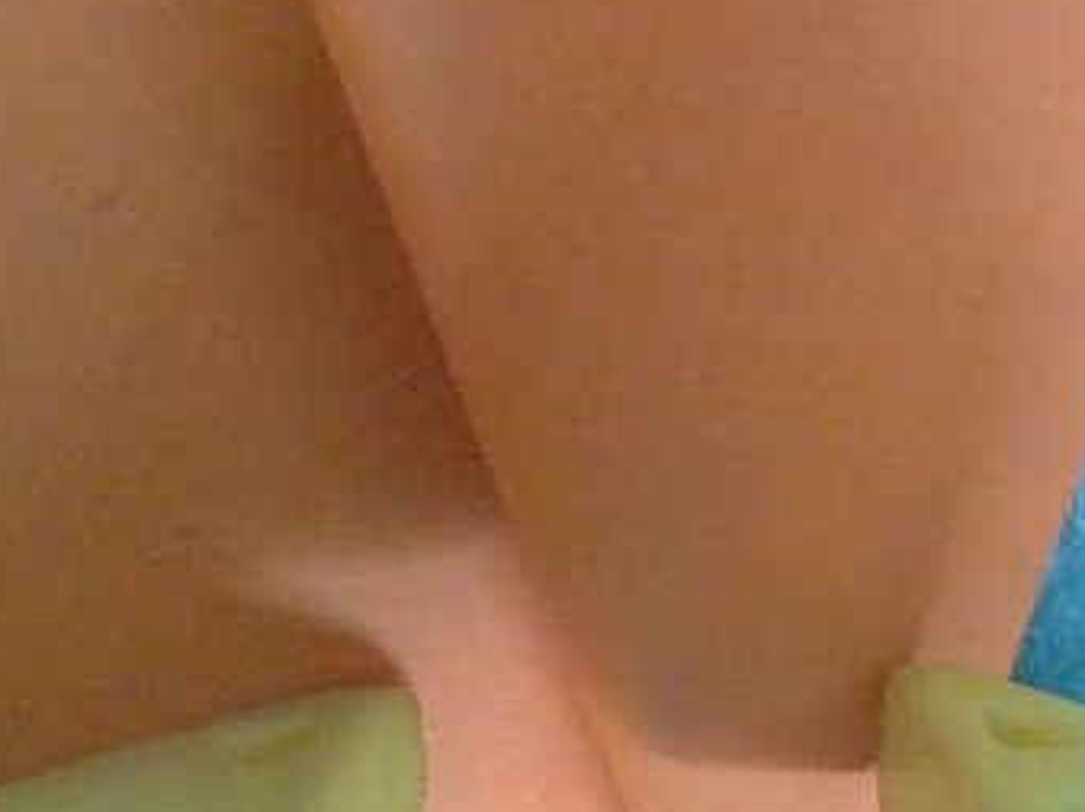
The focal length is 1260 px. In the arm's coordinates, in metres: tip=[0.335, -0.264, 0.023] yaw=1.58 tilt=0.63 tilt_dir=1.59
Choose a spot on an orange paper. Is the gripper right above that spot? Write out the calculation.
Orange paper: pixel (52, 136)
Spot straight below the gripper: (602, 709)
Offset right in the image ≈ -0.029 m
Offset up in the image ≈ 0.050 m
Image right, in the arm's axes = (cos(yaw), sin(yaw)) = (cos(1.58), sin(1.58)) = (-0.009, 1.000)
Image up, in the arm's axes = (-sin(yaw), cos(yaw)) = (-1.000, -0.009)
Move = offset right * image right + offset up * image up = -0.029 * (-0.009, 1.000) + 0.050 * (-1.000, -0.009) = (-0.050, -0.029) m
New position = tip + move = (0.335, -0.264) + (-0.050, -0.029) = (0.285, -0.293) m
Distance to move = sqrt((-0.050)^2 + (-0.029)^2) = 0.058 m
Lined up (within 0.02 m)? 0.058 >= 0.02, so no
